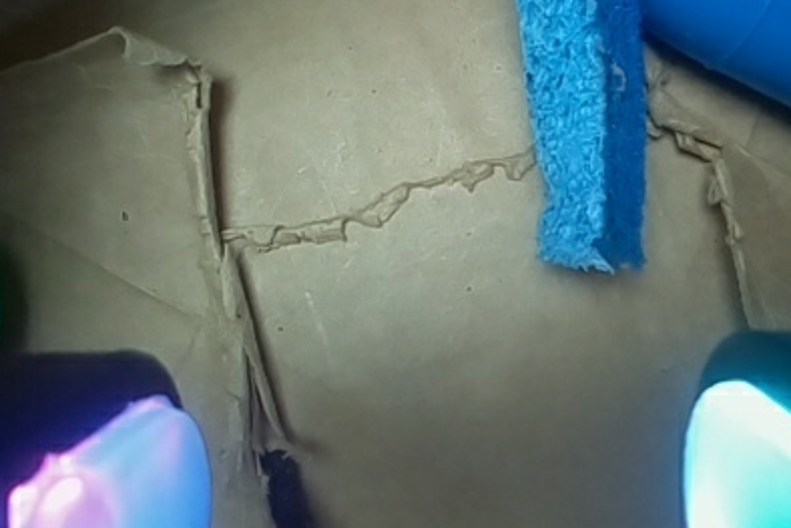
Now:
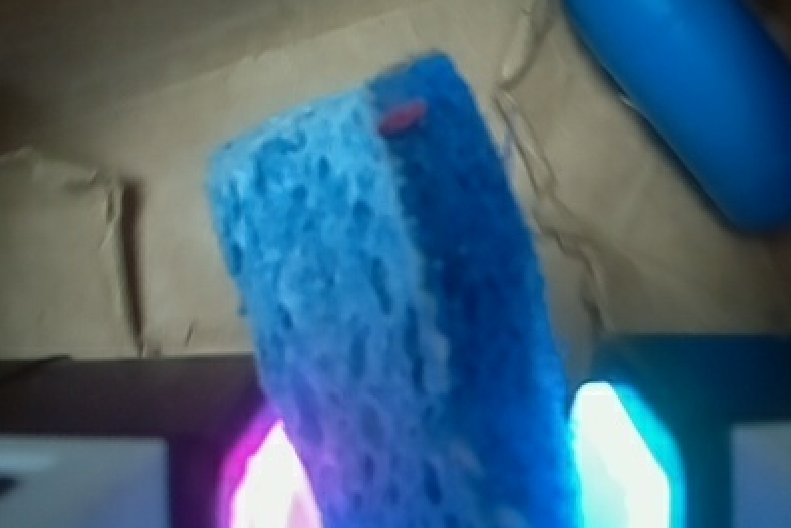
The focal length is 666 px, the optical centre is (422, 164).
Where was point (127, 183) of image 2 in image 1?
[216, 79]
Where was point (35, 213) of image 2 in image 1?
[124, 108]
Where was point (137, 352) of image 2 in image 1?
[218, 255]
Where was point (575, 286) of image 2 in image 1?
[693, 192]
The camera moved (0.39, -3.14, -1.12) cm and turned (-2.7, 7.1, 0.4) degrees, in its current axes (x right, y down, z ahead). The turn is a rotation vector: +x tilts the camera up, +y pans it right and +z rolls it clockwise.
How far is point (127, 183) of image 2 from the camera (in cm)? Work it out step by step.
Same point in image 1: (216, 79)
Lens distortion: small
Corrected for the turn = (216, 79) rotated by (2.7, -7.1, -0.4) degrees = (119, 44)
Parallax in y = 44 - 183 = -139 px
Pixels from centre = 44 - 164 = -120 px
Depth = (focal length * move down - pixels from centre * move ahead) / parallax = (666 * (-3.14) - (-120) * (-1.12)) / (-139) = (-2091.24 - 134.4) / (-139) = -2225.64 / (-139) = 16.0 cm
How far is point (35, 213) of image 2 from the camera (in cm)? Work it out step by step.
Same point in image 1: (124, 108)
Lens distortion: too large to triangulate
Depth: about 15.4 cm
